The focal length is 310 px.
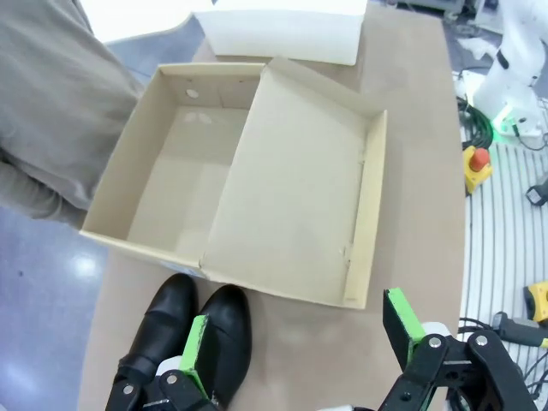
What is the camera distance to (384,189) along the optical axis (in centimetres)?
48.8

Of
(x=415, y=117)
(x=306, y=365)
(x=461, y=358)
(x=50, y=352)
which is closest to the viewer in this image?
(x=461, y=358)

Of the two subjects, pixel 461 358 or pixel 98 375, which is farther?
pixel 98 375

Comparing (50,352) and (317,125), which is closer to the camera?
(317,125)

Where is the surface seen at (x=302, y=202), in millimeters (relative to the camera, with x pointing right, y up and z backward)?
(32, 28, -435)

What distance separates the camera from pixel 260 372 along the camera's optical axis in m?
0.41

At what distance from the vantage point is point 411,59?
0.58m

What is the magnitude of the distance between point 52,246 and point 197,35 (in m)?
1.81

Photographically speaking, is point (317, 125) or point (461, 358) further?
point (317, 125)

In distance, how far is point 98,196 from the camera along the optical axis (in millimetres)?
423

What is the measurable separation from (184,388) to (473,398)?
9.5cm

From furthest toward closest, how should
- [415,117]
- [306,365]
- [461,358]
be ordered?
[415,117] > [306,365] > [461,358]

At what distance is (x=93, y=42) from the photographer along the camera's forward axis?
1.419 ft

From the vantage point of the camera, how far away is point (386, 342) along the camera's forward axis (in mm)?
406

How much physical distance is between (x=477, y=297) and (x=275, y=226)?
0.44m

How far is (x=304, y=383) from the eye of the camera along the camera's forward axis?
40.2 centimetres

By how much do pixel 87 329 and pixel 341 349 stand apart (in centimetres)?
148.3

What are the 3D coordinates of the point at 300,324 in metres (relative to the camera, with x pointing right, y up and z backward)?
(0.030, -0.147, -0.432)

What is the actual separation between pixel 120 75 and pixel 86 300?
52.21 inches

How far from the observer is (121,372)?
34.6cm

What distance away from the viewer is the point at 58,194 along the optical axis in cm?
52.3

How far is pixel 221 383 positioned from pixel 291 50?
0.63 metres

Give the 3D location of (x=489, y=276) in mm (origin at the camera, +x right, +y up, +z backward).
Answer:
(430, -112, -529)
